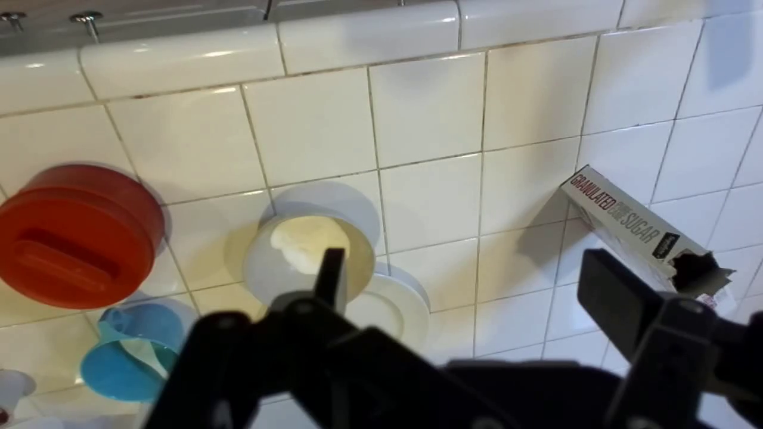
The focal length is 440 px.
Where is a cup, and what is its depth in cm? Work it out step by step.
Pixel: (120, 377)
Endpoints: (113, 398), (152, 303)
Span in pixels = sqrt((152 - 113)**2 + (398 - 303)**2) = 103 px
Physical span ~ 10.3 cm
Depth = focal length * physical span / span in pixels = 440 * 10.3 / 103 = 44.0 cm
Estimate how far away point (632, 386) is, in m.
0.08
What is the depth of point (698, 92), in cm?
46.1
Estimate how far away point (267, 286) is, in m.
0.45
